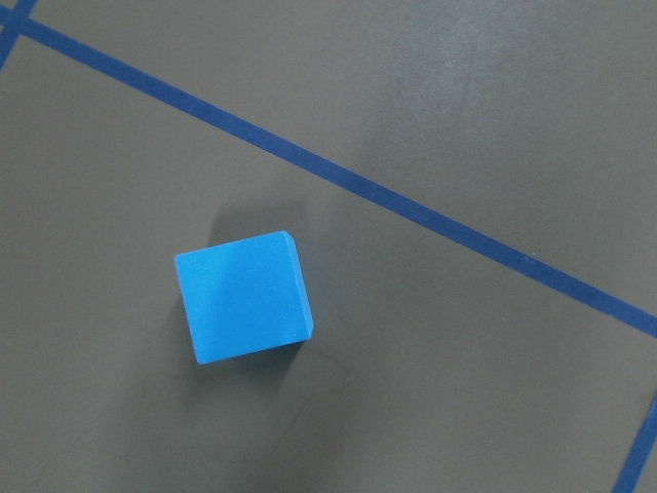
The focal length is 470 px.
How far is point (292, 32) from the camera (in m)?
0.26
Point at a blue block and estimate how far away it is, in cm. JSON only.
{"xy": [244, 298], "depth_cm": 20.3}
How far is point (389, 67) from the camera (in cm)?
25.8
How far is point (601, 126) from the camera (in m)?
0.26
